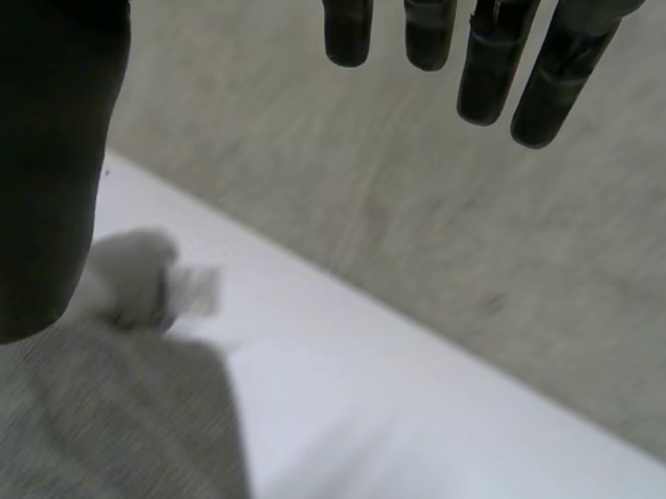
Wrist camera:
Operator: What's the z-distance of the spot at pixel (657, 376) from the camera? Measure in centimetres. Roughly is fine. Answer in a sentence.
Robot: The range from the camera to the spot at pixel (657, 376) is 58 cm.
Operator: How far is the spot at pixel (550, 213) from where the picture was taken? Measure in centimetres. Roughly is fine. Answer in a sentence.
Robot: The estimated depth of the spot at pixel (550, 213) from the camera is 61 cm.
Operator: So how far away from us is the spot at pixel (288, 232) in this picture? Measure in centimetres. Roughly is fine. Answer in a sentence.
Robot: From the lens, the spot at pixel (288, 232) is about 76 cm away.
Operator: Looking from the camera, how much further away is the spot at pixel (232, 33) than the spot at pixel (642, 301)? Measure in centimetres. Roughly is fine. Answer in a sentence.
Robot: How much farther the spot at pixel (232, 33) is than the spot at pixel (642, 301) from the camera: 18 cm.
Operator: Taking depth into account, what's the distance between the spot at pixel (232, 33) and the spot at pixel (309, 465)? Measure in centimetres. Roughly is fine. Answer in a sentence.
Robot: The distance separating the spot at pixel (232, 33) and the spot at pixel (309, 465) is roughly 60 cm.
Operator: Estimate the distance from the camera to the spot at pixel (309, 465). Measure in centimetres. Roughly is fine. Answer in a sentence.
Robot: The camera is separated from the spot at pixel (309, 465) by 41 cm.
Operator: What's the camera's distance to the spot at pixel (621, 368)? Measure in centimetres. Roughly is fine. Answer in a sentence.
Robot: The camera sees the spot at pixel (621, 368) at a depth of 59 cm.
